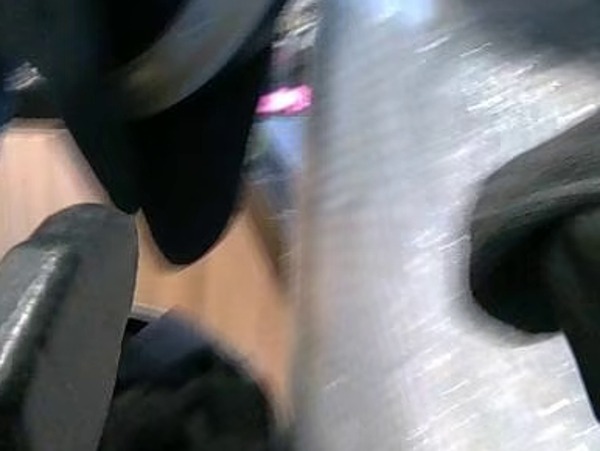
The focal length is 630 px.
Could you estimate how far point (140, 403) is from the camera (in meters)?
0.407

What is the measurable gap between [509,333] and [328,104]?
0.155m

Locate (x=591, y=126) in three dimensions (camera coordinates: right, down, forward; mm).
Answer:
(49, -17, 111)

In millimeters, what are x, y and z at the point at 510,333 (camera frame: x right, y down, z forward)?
(35, 18, 108)

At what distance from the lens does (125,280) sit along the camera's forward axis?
0.288 feet

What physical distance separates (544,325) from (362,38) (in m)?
0.172

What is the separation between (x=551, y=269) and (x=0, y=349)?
2.93 inches

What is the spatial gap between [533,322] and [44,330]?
3.02 inches

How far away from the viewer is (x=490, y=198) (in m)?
0.107

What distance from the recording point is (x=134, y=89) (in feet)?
1.228

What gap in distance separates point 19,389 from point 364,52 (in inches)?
8.36

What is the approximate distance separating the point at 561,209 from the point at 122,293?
6.4 cm

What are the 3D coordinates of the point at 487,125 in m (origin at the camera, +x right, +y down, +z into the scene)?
(0.055, -0.030, 0.191)

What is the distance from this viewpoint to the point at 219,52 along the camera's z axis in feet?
1.199

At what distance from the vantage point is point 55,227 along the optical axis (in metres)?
0.079

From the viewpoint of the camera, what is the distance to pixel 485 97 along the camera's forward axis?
0.202 metres

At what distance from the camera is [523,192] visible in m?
0.102

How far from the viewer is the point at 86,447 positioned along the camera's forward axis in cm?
6.9
